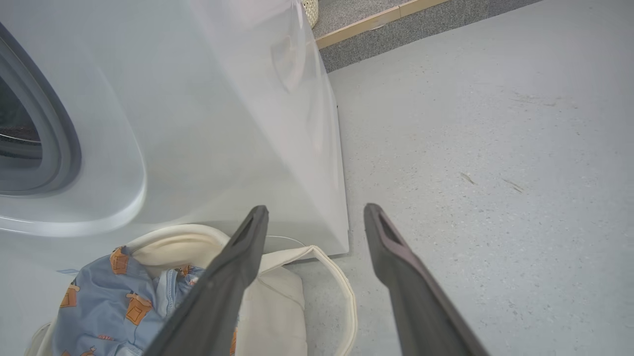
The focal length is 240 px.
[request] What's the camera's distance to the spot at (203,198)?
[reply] ~273 mm
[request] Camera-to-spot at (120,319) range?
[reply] ~310 mm
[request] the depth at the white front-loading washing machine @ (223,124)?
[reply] ~193 mm
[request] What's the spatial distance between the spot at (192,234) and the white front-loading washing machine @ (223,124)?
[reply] ~190 mm
